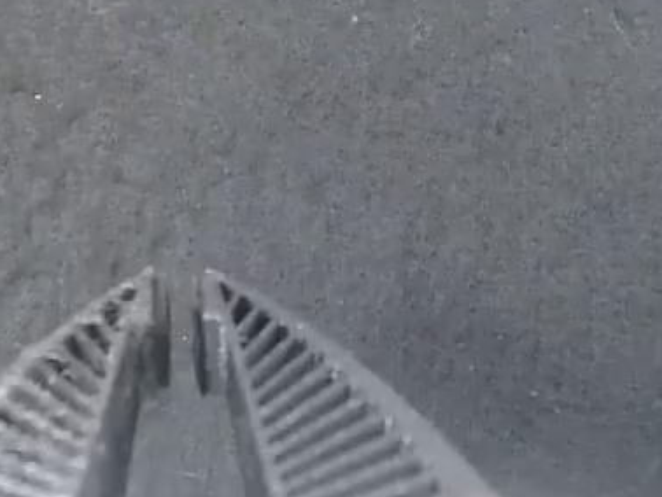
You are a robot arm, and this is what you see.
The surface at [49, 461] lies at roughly 9 cm from the camera.
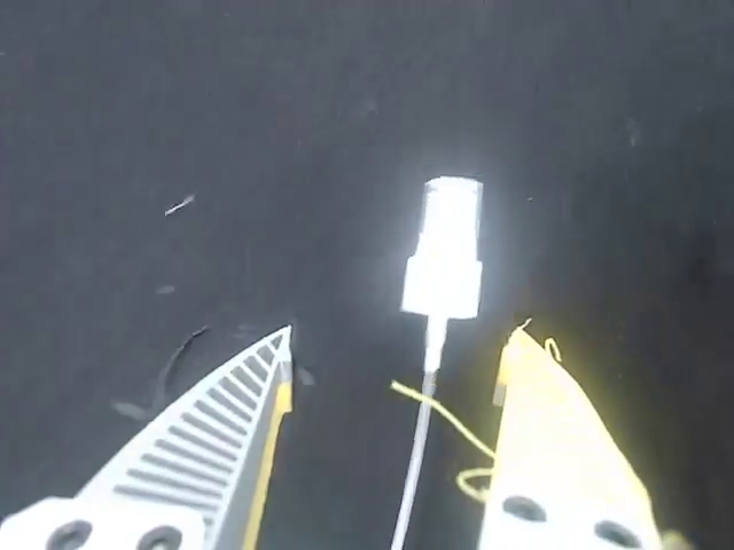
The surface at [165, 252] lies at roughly 18 cm from the camera.
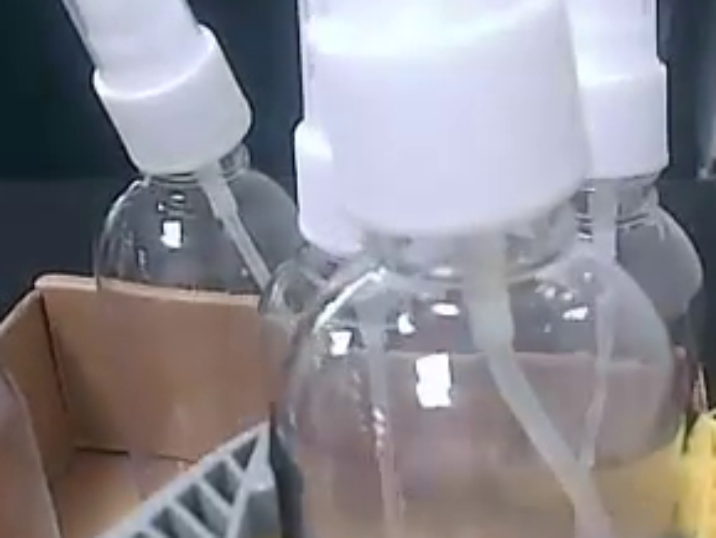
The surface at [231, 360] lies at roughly 22 cm from the camera.
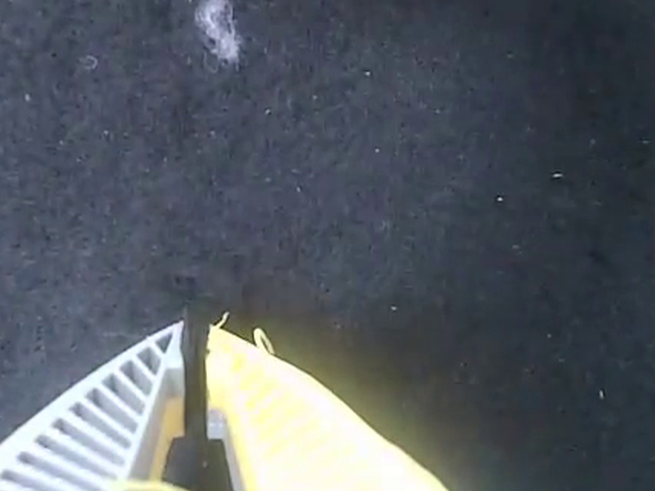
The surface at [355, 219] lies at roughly 14 cm from the camera.
